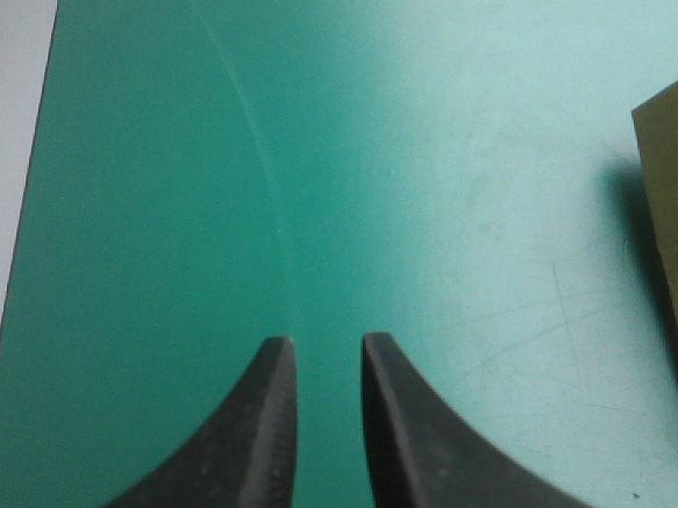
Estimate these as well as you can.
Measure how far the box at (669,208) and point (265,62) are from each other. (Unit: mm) The distance from the box at (669,208) to point (265,62) is 275 millimeters.
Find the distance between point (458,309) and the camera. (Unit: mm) The camera is separated from point (458,309) by 337 millimeters.
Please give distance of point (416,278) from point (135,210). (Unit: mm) The actual distance between point (416,278) and point (135,210) is close to 195 millimeters.
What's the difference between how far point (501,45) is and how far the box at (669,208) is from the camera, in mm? Point (501,45) sits deeper in the scene than the box at (669,208), by 90 millimeters.
